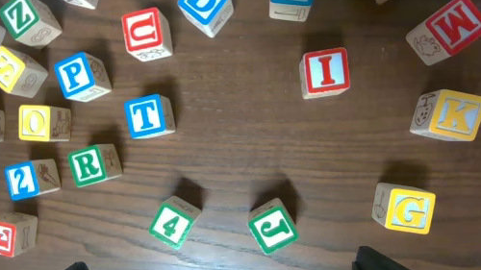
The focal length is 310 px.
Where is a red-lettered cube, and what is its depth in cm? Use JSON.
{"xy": [324, 63], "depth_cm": 22.3}
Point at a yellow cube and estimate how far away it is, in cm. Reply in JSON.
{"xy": [44, 120], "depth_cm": 26.2}
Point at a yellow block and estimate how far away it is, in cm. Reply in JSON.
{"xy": [412, 203], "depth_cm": 22.1}
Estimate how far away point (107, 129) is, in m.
0.29
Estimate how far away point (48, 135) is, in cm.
26.3
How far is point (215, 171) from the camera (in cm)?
27.3
